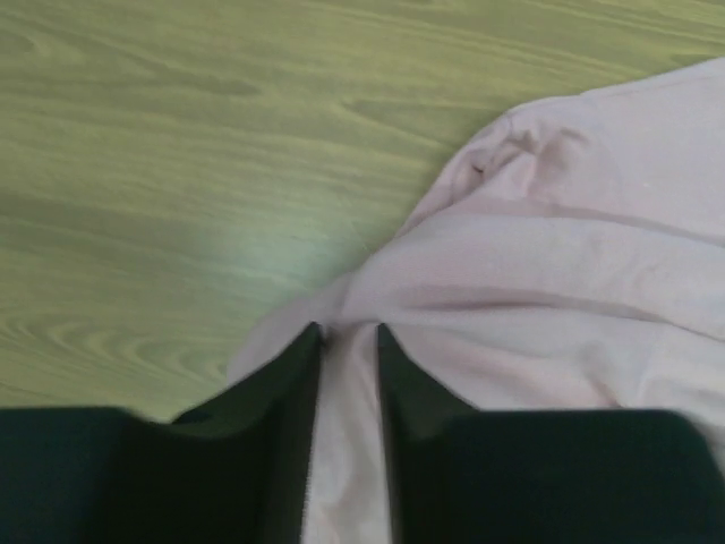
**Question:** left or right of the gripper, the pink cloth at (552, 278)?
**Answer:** Easy: right.

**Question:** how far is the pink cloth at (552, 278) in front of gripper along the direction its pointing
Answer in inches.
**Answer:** Close to 3.1 in.

